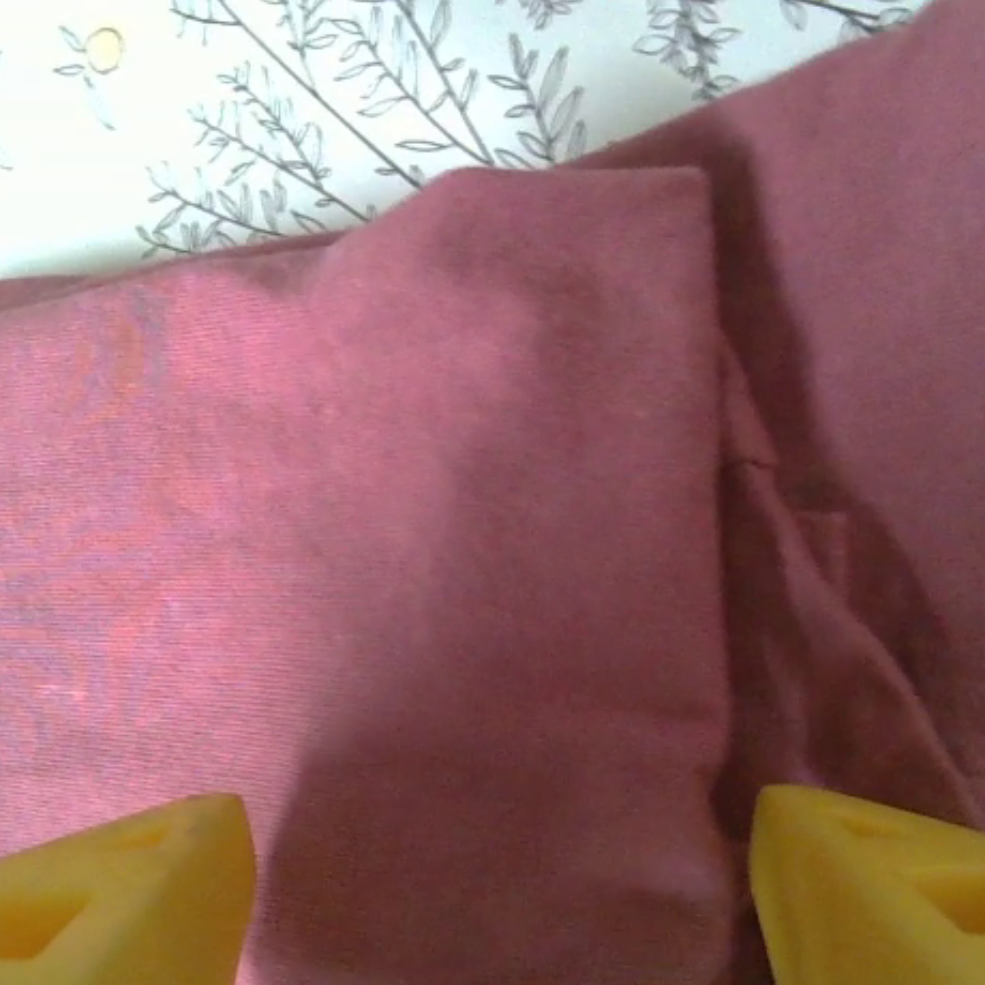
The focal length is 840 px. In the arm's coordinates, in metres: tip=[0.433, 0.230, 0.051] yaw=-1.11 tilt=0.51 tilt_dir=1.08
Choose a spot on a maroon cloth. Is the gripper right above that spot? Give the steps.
Maroon cloth: pixel (521, 521)
Going straight down, the gripper lands at: (503, 829)
Gap right in the image ≈ 0.003 m
Gap up in the image ≈ 0.034 m
Image right, in the arm's axes = (cos(yaw), sin(yaw)) = (cos(-1.11), sin(-1.11)) = (0.445, -0.896)
Image up, in the arm's axes = (-sin(yaw), cos(yaw)) = (0.896, 0.445)
Move = gap right * image right + gap up * image up = 0.003 * (0.445, -0.896) + 0.034 * (0.896, 0.445) = (0.032, 0.012) m
Target = tip + move = (0.433, 0.230) + (0.032, 0.012) = (0.465, 0.242) m
Distance to move = sqrt(0.032^2 + 0.012^2) = 0.034 m
Lined up (within 0.02 m)? 0.034 >= 0.02, so no
